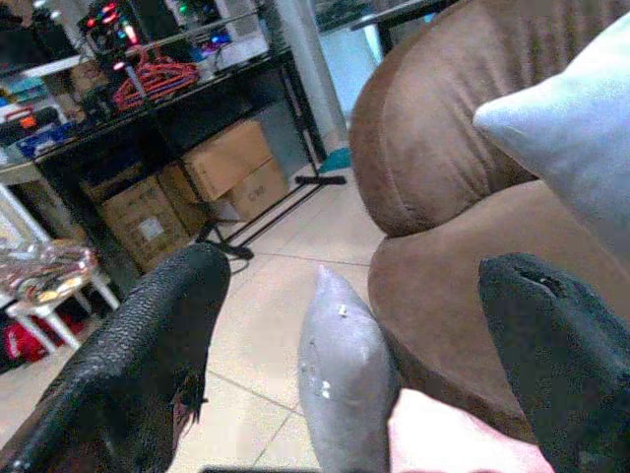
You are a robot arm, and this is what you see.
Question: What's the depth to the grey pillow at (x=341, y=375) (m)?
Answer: 0.537 m, roughly.

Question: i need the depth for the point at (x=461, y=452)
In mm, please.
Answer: Maybe 432 mm.

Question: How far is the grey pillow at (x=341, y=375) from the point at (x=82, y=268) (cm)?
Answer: They're about 127.2 cm apart.

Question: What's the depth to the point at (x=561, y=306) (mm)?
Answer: About 72 mm.

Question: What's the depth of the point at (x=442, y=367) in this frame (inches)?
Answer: 19.3 in from the camera.

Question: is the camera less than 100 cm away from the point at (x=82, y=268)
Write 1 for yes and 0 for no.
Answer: 0

